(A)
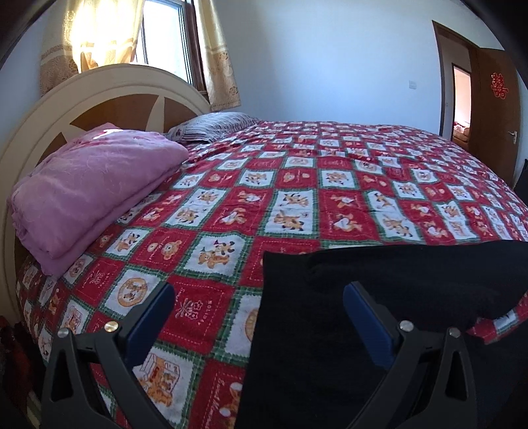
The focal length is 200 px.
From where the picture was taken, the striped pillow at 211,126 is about 94.6 centimetres away.
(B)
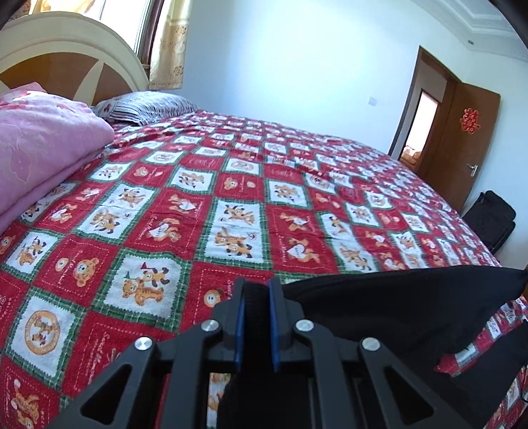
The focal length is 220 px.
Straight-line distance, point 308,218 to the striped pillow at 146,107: 85.5 centimetres.
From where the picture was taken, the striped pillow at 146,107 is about 76.9 centimetres away.
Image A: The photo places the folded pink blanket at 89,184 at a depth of 30.6 centimetres.
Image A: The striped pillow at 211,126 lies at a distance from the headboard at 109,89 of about 58.2 centimetres.
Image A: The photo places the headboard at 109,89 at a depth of 56.1 centimetres.
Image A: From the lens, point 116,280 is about 24.9 centimetres away.
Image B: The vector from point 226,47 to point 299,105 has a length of 96.1 centimetres.
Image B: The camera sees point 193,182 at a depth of 40.1 centimetres.
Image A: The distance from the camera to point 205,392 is 13.4 centimetres.
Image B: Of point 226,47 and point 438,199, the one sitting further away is point 226,47.
